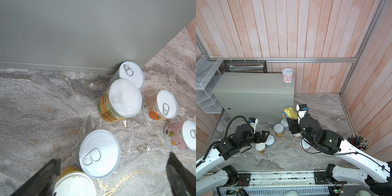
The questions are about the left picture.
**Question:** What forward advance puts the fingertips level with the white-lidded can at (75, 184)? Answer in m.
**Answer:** Approx. 0.029 metres.

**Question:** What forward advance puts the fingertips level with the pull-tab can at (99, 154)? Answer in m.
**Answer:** Approx. 0.074 metres.

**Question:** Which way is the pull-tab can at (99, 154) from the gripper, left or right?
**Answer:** The answer is left.

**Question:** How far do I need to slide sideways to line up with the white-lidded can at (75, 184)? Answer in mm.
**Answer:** 51 millimetres to the left, roughly.

